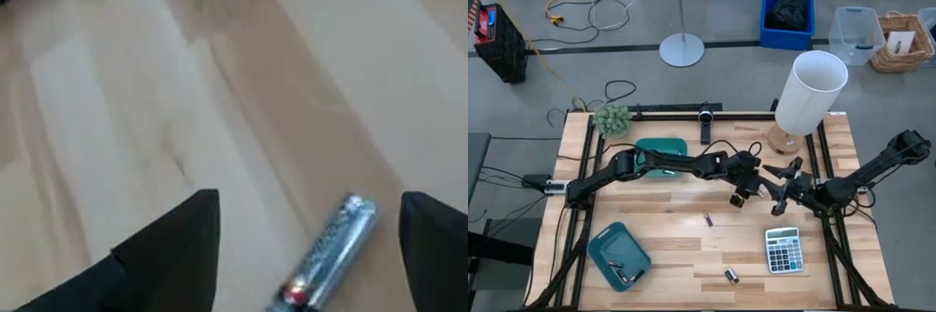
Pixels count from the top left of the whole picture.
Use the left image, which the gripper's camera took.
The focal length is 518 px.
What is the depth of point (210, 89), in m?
0.211
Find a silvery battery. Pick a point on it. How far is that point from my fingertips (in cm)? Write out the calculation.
Where the fingertips would meet: at (312, 213), depth: about 11.0 cm
Silvery battery: at (320, 269), depth: about 15.5 cm
Ahead = object depth - fingertip depth = 15.5 - 11.0 = 4.5 cm
Right of the fingertips: about 0.7 cm
Down from the fingertips: about 2.5 cm
Total distance = sqrt(ahead^2 + right^2 + down^2) = sqrt(4.5^2 + 0.7^2 + 2.5^2) = 5.2 cm
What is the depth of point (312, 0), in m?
0.217
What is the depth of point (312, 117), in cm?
19.0
